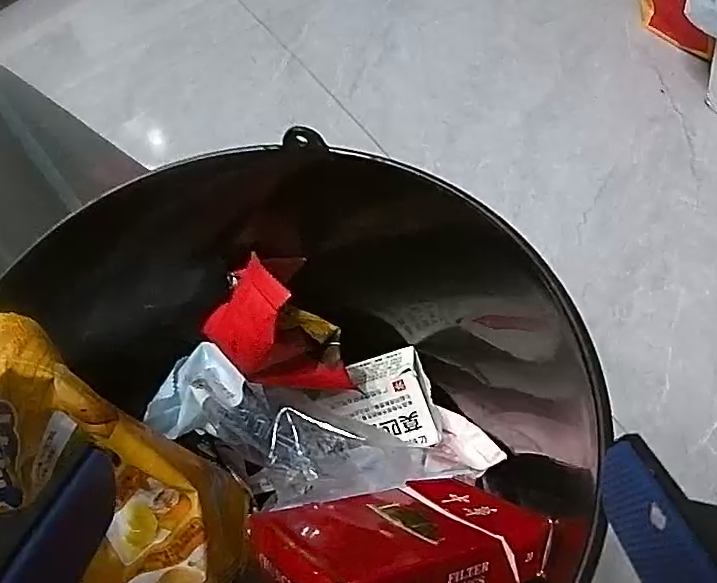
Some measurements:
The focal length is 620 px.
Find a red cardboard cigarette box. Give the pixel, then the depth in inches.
x=404, y=560, 6.7 in

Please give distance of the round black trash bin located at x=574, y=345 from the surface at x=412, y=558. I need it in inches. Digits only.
3.1

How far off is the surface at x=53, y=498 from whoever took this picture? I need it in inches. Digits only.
3.4

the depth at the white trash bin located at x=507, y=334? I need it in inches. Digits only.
white trash bin not found

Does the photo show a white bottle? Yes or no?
no

